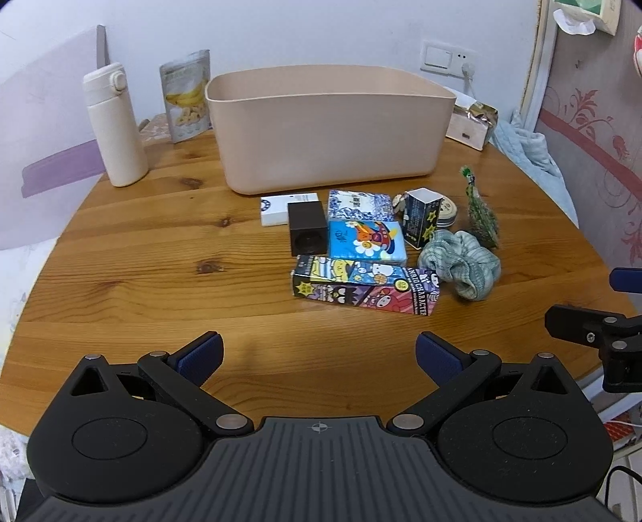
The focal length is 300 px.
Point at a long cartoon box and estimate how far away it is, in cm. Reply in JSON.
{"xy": [344, 281], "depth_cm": 21.7}
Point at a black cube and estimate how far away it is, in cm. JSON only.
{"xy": [306, 216], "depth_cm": 25.8}
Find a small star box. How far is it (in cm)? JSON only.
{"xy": [422, 203], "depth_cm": 24.6}
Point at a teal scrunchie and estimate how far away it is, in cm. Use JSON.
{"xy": [458, 258], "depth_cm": 21.5}
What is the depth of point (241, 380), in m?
0.187
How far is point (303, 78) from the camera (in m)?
0.407
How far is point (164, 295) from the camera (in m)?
0.235
